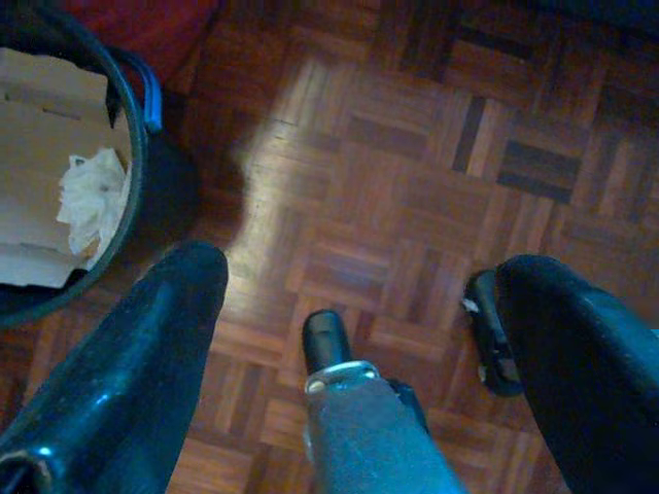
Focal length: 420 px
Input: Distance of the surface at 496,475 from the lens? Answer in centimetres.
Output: roughly 66.2 centimetres
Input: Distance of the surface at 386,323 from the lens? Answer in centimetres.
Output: roughly 64.5 centimetres
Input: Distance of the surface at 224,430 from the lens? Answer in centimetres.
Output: roughly 64.7 centimetres
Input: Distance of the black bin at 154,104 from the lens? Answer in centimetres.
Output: roughly 39.2 centimetres
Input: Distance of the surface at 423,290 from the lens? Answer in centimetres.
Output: roughly 64.4 centimetres
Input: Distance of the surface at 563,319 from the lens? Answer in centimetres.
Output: roughly 7.3 centimetres
